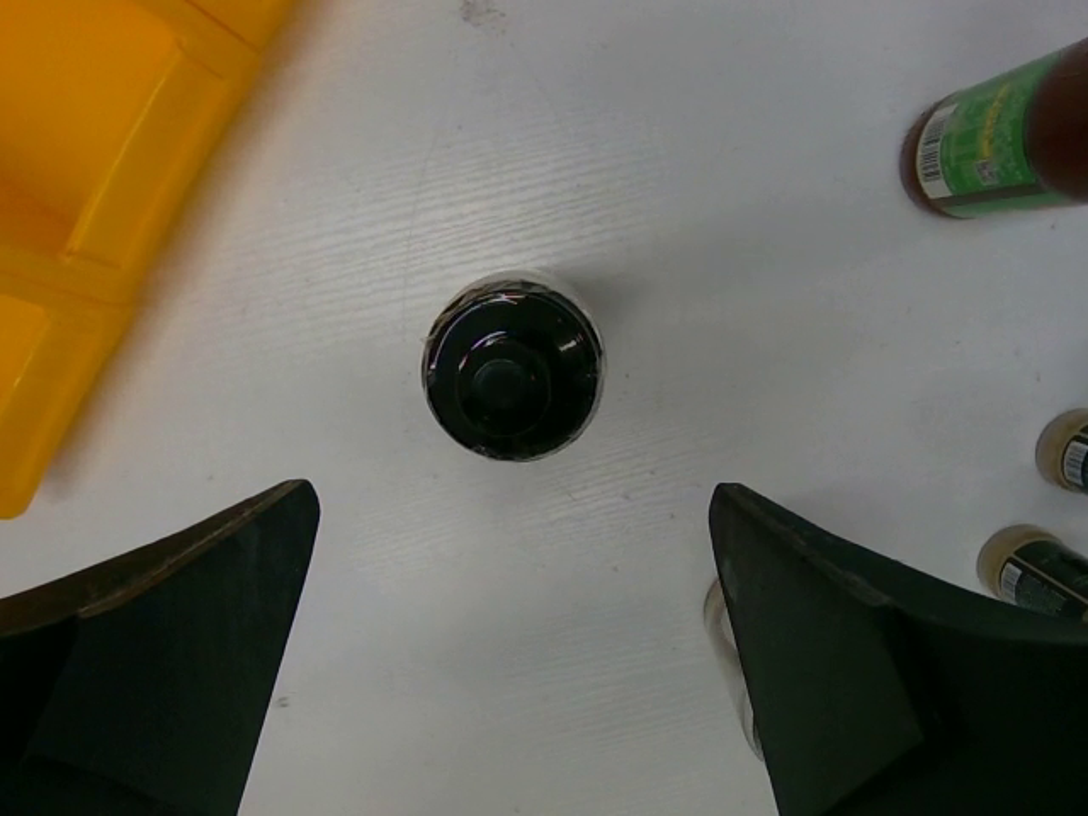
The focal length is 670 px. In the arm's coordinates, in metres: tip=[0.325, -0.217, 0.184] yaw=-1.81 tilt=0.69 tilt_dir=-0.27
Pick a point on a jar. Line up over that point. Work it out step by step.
Jar: at (512, 369)
Spot straight below the gripper: (516, 436)
Gap right in the picture ≈ 0.000 m
Gap up in the picture ≈ 0.022 m
Picture right, in the arm's axes = (cos(yaw), sin(yaw)) = (cos(-1.81), sin(-1.81)) = (-0.237, -0.972)
Picture up, in the arm's axes = (-sin(yaw), cos(yaw)) = (0.972, -0.237)
Move = gap right × picture right + gap up × picture up = 0.000 × (-0.237, -0.972) + 0.022 × (0.972, -0.237) = (0.021, -0.005) m
Target = tip + move = (0.325, -0.217) + (0.021, -0.005) = (0.346, -0.222) m
Length of the move = √(0.021² + (-0.005)²) = 0.022 m
Lined up before moving (within 0.02 m)? 0.022 ≥ 0.02, so no
